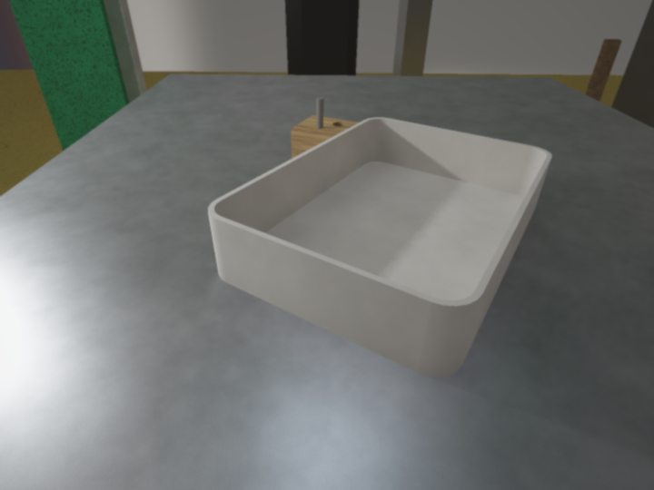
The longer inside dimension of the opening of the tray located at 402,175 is 32.1 centimeters.
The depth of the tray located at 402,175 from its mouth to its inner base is 6.3 centimeters.
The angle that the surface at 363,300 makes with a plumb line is 0°.
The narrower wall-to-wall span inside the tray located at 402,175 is 22.7 centimeters.
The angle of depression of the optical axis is 34°.
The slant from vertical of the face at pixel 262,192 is 0°.
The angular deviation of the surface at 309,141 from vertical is 0°.
